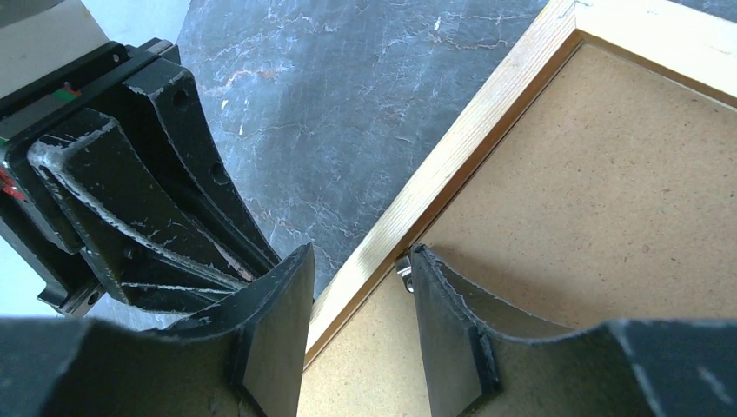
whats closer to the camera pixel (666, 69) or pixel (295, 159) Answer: In the comparison between pixel (666, 69) and pixel (295, 159), the closer to the camera is pixel (666, 69).
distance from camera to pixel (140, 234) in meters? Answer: Measured from the camera, pixel (140, 234) is 0.122 m away.
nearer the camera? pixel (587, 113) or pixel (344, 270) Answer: Comparing how far pixel (587, 113) and pixel (344, 270) are from the camera, the nearer is pixel (587, 113).
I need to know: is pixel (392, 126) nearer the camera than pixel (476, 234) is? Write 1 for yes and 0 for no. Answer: 0
